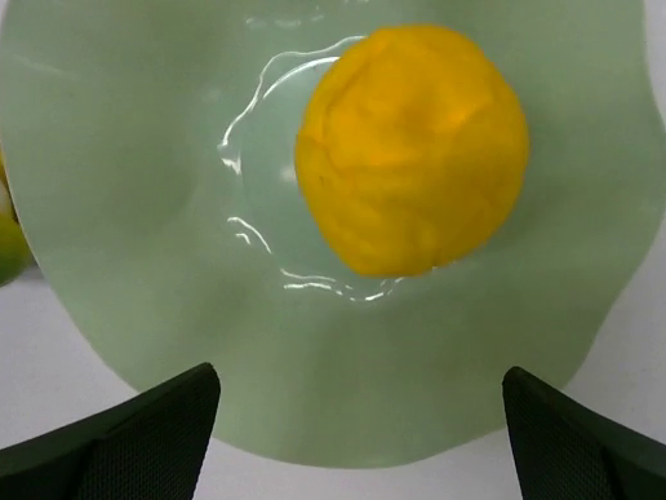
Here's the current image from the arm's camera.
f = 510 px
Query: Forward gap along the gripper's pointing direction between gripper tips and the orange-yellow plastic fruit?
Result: about 5.5 centimeters
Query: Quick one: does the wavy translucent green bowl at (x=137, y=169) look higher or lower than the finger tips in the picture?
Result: higher
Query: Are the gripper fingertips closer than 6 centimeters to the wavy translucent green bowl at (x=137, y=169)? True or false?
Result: false
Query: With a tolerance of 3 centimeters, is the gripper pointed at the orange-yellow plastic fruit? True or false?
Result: false
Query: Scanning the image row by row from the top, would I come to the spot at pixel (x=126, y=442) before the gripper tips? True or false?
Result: false
